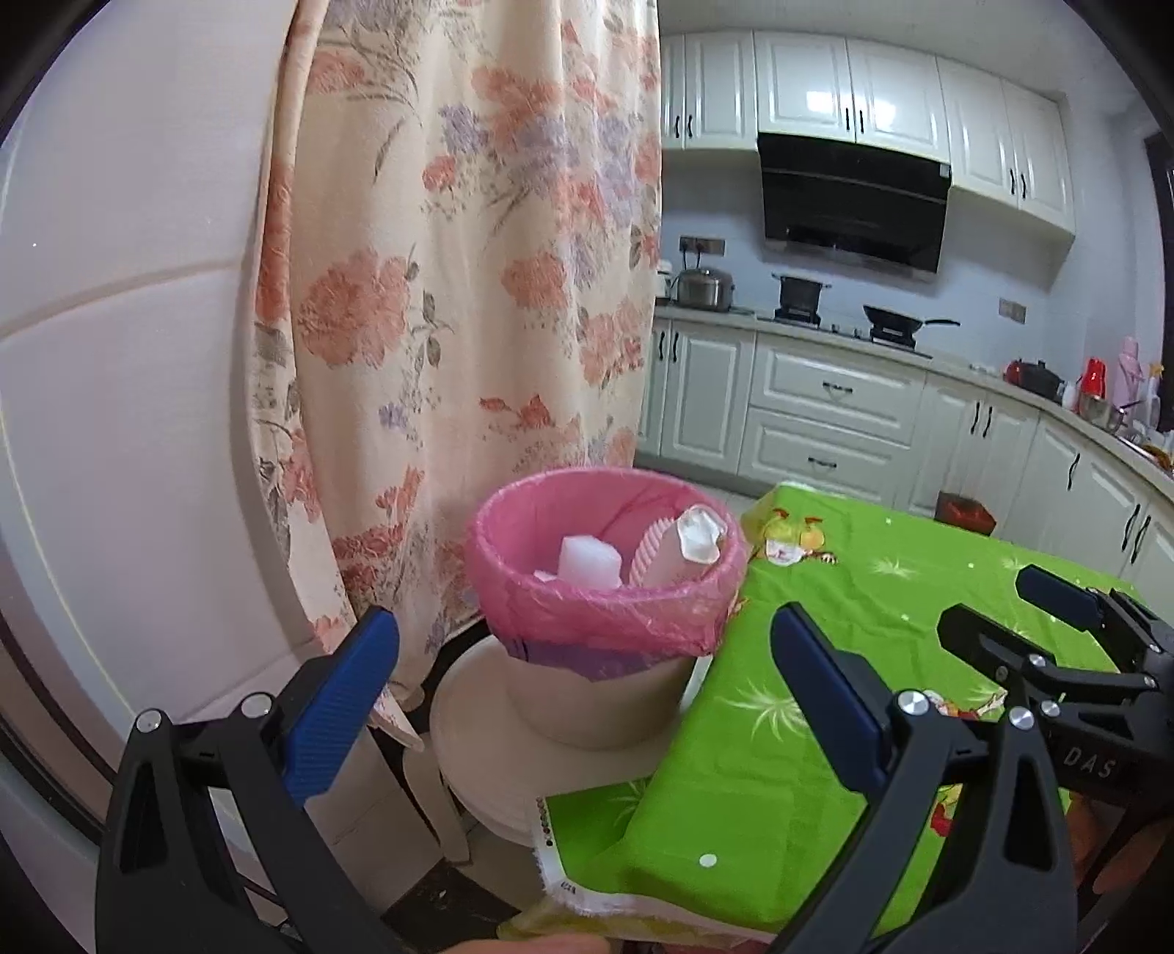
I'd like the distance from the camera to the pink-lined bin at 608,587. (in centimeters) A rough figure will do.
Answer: 32 cm.
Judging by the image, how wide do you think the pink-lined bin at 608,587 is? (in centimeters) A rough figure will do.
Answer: 22 cm.
